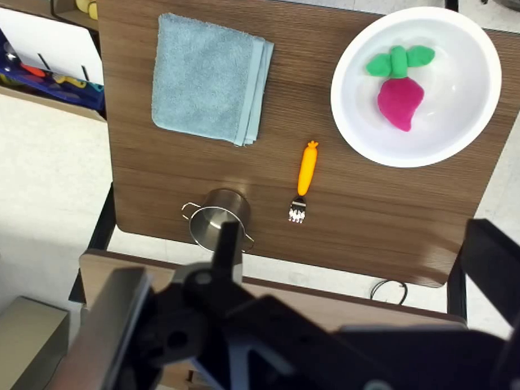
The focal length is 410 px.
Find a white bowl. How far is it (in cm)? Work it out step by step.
Location: (459, 79)
Edges: (391, 14), (440, 160)
Apparent size = sqrt((440 - 391)**2 + (160 - 14)**2) = 154 px
Physical size ~ 20.3 cm
Distance from the camera = focal length * physical size / apparent size = 410 * 20.3 / 154 = 54.0 cm
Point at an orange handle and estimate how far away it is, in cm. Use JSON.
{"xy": [309, 152], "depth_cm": 64.4}
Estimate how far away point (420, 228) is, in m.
0.708
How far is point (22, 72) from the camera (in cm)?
119.0
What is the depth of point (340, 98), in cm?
54.5
